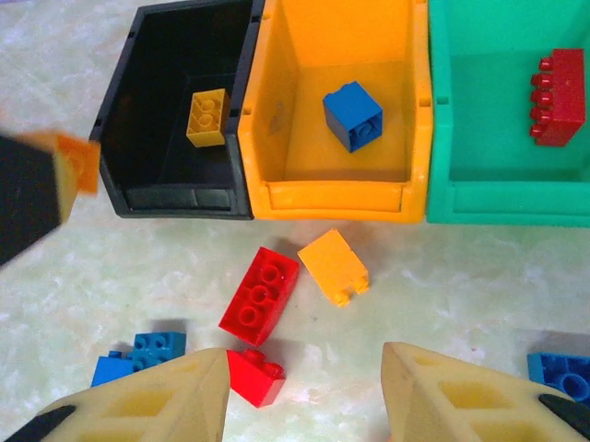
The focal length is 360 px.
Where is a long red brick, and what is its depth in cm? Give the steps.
Position in the image: (261, 294)
Opposite edges: (239, 338), (283, 256)
Size in the image = √((283 - 239)² + (338 - 256)²) = 93 px
Physical size ≈ 6.4 cm
Distance from the camera = focal length · physical size / size in the image = 360 · 6.4 / 93 = 24.8 cm
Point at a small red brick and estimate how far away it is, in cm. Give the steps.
Position in the image: (253, 376)
Opposite edges: (238, 393), (264, 356)
Size in the image = √((264 - 238)² + (393 - 356)²) = 45 px
Physical size ≈ 2.9 cm
Distance from the camera = focal length · physical size / size in the image = 360 · 2.9 / 45 = 23.2 cm
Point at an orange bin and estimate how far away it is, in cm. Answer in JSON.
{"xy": [331, 199], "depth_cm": 24.7}
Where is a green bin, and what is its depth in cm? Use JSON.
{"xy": [498, 207], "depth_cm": 22.3}
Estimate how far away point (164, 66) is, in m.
0.34
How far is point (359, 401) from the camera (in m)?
0.23
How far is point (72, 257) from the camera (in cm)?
32.7
